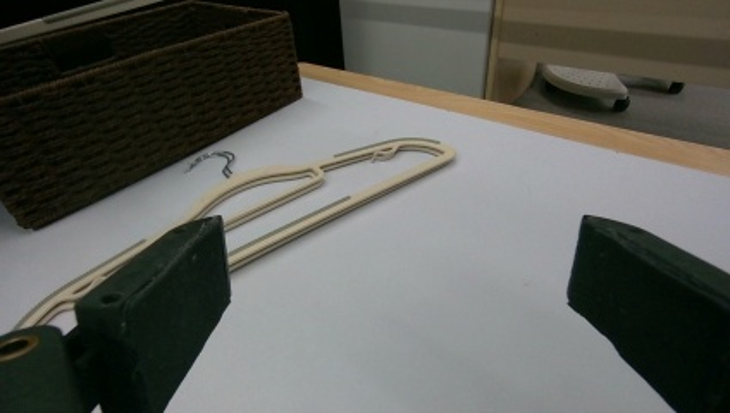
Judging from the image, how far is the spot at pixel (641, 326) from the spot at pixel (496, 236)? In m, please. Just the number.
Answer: 0.244
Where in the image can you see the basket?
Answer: (147, 95)
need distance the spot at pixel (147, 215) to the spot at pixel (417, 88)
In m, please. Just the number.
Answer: 0.436
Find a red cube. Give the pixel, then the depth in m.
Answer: No red cube visible.
